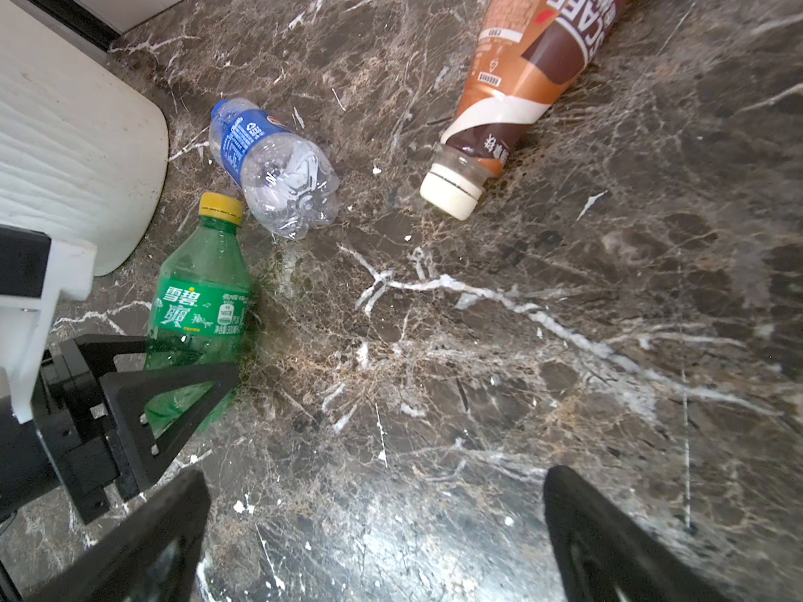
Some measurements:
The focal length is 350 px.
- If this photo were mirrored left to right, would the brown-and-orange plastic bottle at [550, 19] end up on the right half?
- no
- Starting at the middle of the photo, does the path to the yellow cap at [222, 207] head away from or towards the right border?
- away from
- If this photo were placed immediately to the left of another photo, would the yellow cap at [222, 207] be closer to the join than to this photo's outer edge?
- no
